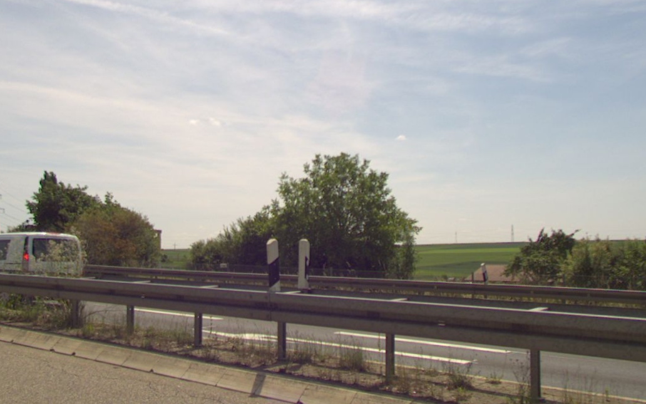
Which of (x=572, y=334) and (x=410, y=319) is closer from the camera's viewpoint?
(x=572, y=334)

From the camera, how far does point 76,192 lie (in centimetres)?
3814

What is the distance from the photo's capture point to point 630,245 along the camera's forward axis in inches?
1203

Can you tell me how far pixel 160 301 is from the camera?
740cm

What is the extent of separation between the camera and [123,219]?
33.9 meters

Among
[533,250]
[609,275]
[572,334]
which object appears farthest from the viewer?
[533,250]

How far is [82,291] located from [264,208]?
34.7 meters

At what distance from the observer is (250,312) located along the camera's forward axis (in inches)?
262

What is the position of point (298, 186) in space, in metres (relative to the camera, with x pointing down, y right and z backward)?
(-0.94, -1.58, -39.82)

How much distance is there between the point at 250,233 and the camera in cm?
4751

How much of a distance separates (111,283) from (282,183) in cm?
3486

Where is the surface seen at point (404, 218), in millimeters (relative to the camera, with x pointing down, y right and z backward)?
(1140, 5332, -43227)

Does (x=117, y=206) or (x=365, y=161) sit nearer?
(x=117, y=206)

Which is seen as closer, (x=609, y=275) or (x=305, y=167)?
(x=609, y=275)

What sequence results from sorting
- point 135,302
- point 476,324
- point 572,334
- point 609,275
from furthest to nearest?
point 609,275 > point 135,302 > point 476,324 > point 572,334

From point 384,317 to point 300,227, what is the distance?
35.2m

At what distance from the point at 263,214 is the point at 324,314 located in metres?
43.6

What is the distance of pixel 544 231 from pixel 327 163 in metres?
17.5

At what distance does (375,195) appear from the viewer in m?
42.2

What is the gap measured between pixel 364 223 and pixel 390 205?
2508 mm

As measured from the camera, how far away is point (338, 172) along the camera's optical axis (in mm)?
41625

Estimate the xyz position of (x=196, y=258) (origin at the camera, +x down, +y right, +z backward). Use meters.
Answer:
(4.63, -10.62, -51.42)

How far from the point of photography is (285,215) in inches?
1603
